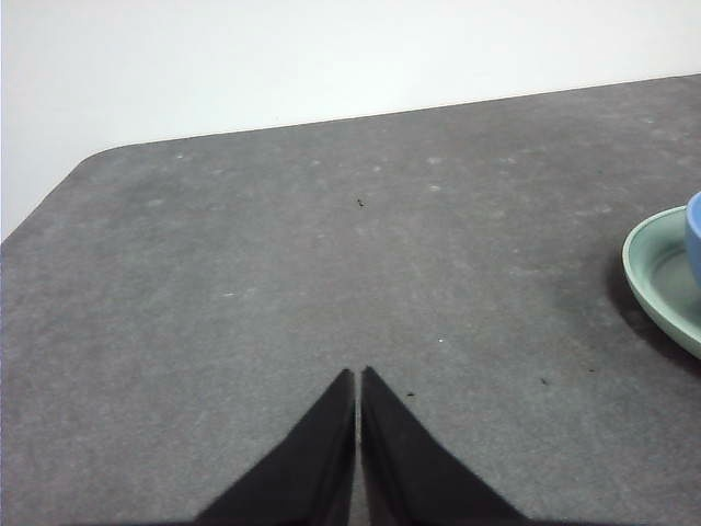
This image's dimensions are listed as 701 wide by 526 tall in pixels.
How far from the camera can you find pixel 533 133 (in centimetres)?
59.2

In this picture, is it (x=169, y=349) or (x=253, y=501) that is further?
(x=169, y=349)

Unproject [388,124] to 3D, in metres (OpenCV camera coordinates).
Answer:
(0.040, -0.187, 0.668)

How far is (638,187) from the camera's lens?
0.45m

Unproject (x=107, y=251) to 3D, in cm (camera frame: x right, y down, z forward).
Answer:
(-21.9, -1.1, 43.7)

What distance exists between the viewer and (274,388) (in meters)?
0.28

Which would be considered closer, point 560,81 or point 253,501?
point 253,501

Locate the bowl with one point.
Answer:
[694, 235]

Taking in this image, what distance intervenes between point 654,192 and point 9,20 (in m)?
0.73

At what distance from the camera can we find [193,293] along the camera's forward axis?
371mm

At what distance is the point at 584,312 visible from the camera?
0.32 metres

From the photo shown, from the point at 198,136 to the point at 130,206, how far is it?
0.21m

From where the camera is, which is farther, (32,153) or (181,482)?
(32,153)

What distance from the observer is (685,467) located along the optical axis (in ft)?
0.73

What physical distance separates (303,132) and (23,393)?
0.47 meters

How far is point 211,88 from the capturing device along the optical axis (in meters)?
0.66

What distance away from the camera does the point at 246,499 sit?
7.1cm

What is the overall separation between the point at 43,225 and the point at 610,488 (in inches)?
20.61
